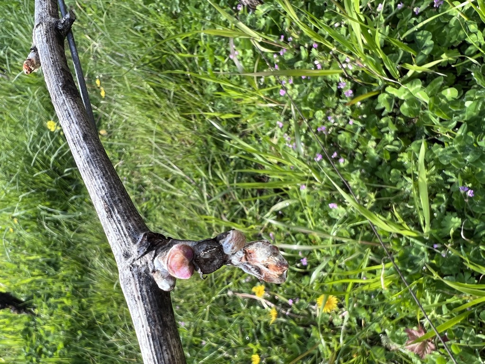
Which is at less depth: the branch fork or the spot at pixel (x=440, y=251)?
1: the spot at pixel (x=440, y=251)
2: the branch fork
2
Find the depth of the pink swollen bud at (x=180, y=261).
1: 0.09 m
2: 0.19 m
1
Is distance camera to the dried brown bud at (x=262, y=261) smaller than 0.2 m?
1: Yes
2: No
1
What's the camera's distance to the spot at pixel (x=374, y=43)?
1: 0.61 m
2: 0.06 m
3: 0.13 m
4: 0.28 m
3
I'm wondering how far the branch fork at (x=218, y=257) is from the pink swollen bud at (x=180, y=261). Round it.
0.01 m
